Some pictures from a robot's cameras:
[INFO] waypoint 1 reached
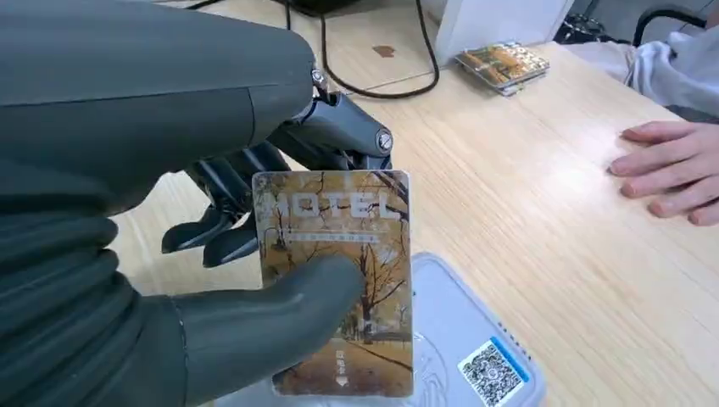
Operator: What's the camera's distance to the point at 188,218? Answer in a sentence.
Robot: From the lens, the point at 188,218 is about 8.6 inches away.
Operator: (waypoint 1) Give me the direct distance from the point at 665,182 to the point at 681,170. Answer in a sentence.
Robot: From the point at 665,182 to the point at 681,170 it is 0.7 inches.
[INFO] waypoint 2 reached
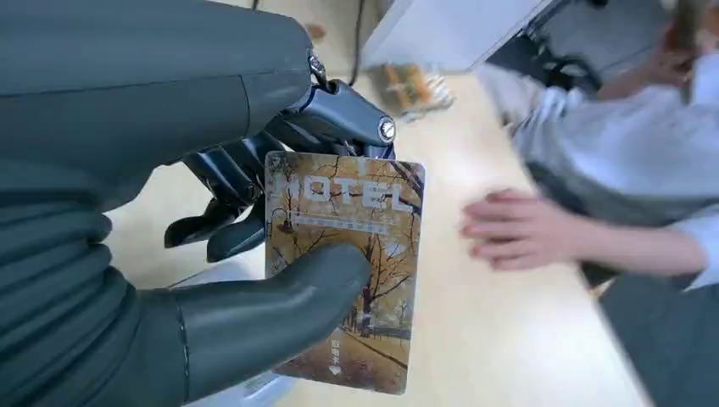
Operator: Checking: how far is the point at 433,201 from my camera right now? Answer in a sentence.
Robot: By my estimate, the point at 433,201 is 13.8 inches from the camera.
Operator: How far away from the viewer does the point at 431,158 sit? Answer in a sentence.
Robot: Seen from the camera, the point at 431,158 lies at a depth of 14.9 inches.
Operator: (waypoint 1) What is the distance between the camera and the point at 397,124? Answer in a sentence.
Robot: Measured from the camera, the point at 397,124 is 11.7 inches away.
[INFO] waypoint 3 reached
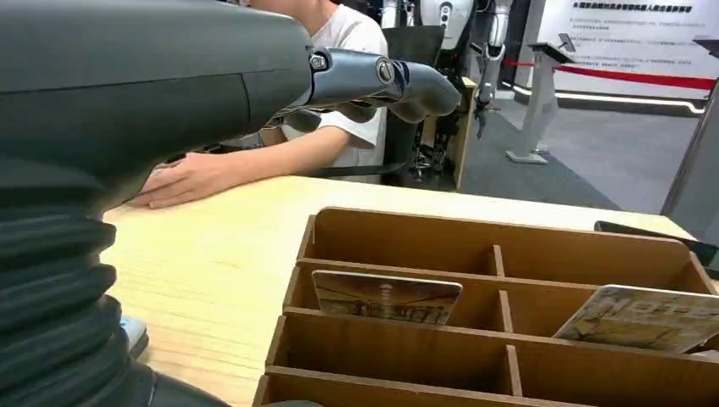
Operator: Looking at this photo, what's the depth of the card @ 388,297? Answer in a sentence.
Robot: From where the picture was taken, the card @ 388,297 is about 5.2 inches away.
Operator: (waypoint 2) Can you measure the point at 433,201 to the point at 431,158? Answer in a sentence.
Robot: From the point at 433,201 to the point at 431,158 it is 2.0 inches.
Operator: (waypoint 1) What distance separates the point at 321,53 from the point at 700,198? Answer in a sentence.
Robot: The distance from the point at 321,53 to the point at 700,198 is 13.2 inches.
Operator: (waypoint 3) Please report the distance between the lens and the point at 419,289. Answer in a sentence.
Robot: Looking through the camera, the point at 419,289 is about 4.9 inches away.
